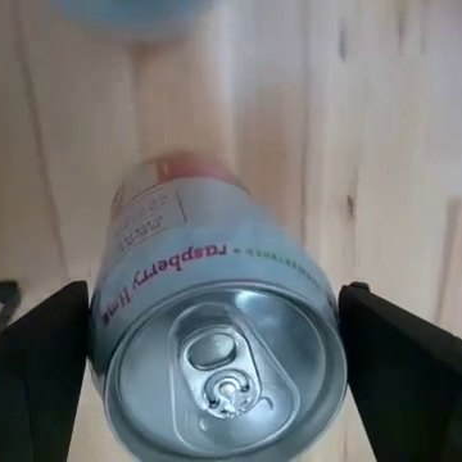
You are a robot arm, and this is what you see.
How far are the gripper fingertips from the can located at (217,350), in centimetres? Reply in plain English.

Distance from the claw tips to the can located at (217,350) is estimated at 1.9 centimetres.

